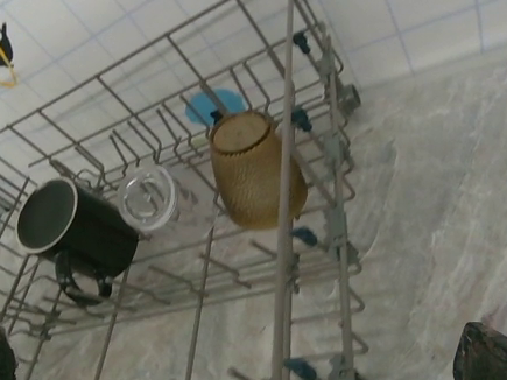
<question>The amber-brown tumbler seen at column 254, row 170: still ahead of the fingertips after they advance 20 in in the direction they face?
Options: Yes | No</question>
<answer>No</answer>
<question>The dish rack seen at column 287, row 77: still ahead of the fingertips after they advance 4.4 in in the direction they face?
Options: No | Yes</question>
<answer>Yes</answer>
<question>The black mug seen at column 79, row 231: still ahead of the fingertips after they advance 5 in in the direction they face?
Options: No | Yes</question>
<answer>Yes</answer>
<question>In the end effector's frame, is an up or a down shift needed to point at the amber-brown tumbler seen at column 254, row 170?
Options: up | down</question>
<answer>down</answer>
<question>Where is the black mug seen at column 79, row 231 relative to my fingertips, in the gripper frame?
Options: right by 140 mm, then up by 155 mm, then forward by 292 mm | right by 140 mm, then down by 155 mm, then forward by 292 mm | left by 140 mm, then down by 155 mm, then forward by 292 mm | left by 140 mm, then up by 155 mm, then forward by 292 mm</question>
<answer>left by 140 mm, then down by 155 mm, then forward by 292 mm</answer>
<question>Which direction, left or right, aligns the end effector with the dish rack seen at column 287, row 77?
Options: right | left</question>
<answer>right</answer>
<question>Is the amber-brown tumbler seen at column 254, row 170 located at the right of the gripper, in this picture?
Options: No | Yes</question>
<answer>Yes</answer>
